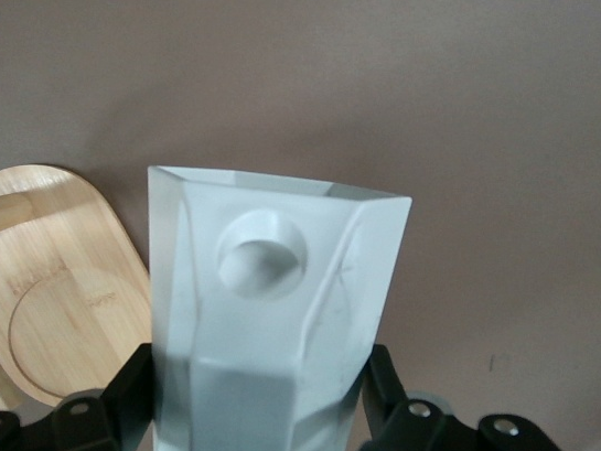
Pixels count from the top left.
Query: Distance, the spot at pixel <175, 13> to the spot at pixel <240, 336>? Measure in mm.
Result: Approximately 328 mm
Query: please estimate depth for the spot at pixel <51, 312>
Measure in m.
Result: Approximately 0.351 m
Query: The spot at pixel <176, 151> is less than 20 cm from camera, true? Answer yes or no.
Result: No
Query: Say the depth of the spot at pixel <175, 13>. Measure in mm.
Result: Approximately 350 mm
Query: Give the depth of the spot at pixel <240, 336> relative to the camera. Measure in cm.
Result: Approximately 11.2 cm
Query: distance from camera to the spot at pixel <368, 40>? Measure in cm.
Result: Approximately 39.6 cm
